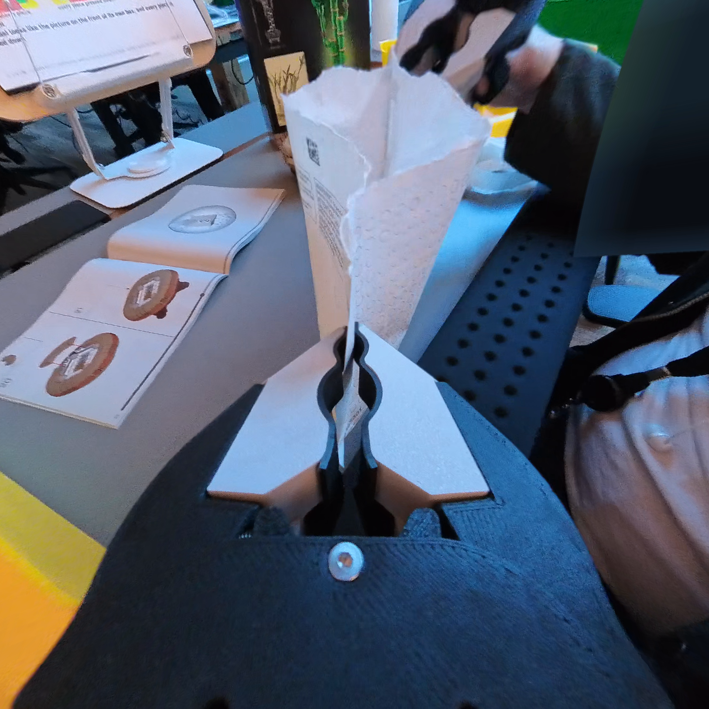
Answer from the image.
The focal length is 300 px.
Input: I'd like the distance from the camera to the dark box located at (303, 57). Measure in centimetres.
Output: 46.6 centimetres
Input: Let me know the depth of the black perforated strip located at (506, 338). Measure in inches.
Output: 9.9 inches
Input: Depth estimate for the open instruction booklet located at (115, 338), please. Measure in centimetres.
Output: 30.5 centimetres
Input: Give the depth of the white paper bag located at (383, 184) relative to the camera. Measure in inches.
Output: 4.5 inches
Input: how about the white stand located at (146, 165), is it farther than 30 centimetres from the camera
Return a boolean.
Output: True
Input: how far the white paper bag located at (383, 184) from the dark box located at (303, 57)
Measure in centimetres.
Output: 53.9 centimetres
